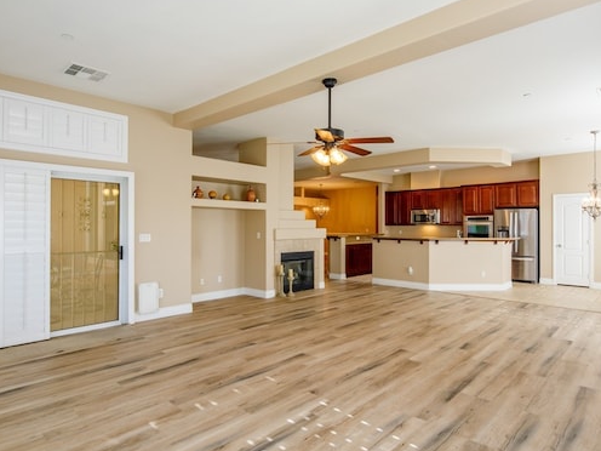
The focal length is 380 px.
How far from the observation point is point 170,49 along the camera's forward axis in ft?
12.1

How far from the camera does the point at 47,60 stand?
12.9ft

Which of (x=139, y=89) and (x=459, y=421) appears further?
(x=139, y=89)

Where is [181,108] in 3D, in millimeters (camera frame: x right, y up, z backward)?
(-1712, 1678, -5490)

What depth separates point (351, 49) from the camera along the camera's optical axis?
11.4 feet

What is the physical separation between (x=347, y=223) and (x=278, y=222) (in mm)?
6116

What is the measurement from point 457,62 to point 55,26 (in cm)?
375

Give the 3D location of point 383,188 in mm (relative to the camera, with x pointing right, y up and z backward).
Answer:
(2613, 1154, -11886)

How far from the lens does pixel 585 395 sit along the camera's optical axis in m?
3.06

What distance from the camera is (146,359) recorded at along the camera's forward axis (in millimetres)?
3905

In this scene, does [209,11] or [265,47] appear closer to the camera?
[209,11]

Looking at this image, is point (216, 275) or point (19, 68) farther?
point (216, 275)

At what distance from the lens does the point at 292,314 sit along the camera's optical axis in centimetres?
585

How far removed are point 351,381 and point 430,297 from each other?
431 centimetres

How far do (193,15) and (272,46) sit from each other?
30.8 inches

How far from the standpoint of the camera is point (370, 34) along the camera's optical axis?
3.33 metres

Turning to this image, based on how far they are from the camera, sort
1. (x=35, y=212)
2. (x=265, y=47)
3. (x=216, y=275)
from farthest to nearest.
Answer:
(x=216, y=275) → (x=35, y=212) → (x=265, y=47)

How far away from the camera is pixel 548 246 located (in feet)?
29.0

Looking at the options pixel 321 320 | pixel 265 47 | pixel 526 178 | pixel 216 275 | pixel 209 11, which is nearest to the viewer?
pixel 209 11

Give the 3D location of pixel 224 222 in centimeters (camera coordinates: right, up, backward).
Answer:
(-147, 5, -740)

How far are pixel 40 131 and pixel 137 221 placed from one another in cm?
156

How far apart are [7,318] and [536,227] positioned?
10.1 metres

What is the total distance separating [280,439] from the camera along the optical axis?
8.05 ft
